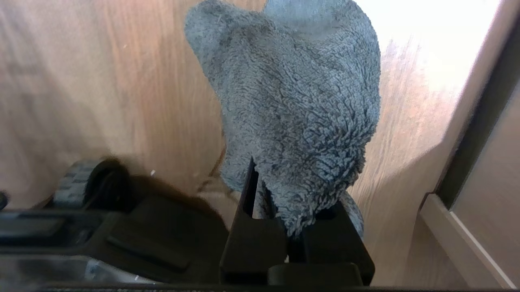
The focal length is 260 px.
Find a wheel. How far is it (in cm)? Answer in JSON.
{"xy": [94, 181], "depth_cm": 44.9}
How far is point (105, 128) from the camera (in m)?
0.49
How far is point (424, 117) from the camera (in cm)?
46.6
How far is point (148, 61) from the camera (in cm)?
42.9
